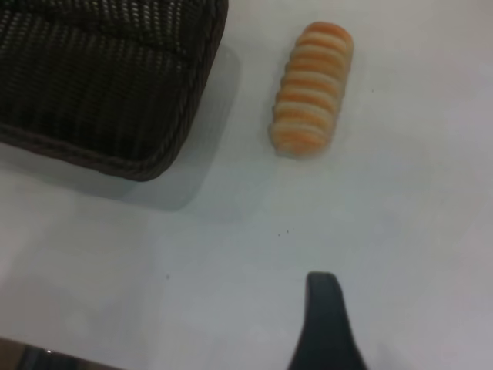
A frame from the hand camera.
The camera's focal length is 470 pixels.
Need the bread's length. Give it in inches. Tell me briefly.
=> Somewhere around 5.5 in.
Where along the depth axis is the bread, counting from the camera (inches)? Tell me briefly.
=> Looks like 17.7 in.
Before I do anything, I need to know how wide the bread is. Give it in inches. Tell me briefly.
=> Maybe 2.5 in.
